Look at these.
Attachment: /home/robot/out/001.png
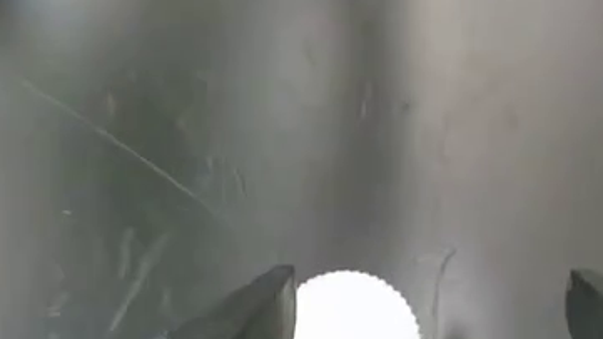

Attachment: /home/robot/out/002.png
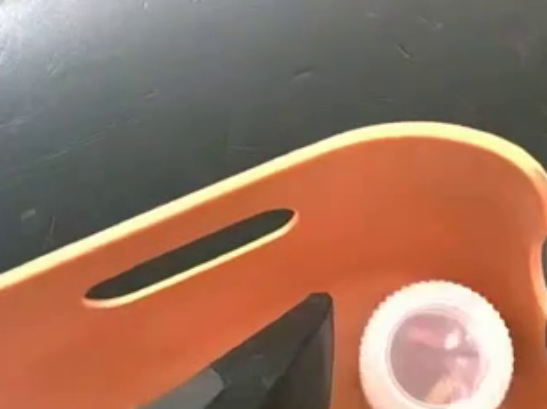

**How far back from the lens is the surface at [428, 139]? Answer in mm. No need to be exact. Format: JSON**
{"value_mm": 125}

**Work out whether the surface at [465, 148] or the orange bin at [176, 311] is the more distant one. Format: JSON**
{"value": "orange bin at [176, 311]"}

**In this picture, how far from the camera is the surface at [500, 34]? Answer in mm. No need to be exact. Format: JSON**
{"value_mm": 209}

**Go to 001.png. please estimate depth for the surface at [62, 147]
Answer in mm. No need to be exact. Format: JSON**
{"value_mm": 205}

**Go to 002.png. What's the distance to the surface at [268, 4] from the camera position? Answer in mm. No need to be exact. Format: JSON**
{"value_mm": 232}

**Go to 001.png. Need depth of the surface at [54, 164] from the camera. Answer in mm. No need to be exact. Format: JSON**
{"value_mm": 202}

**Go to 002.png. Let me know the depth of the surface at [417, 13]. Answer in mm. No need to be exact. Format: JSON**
{"value_mm": 219}

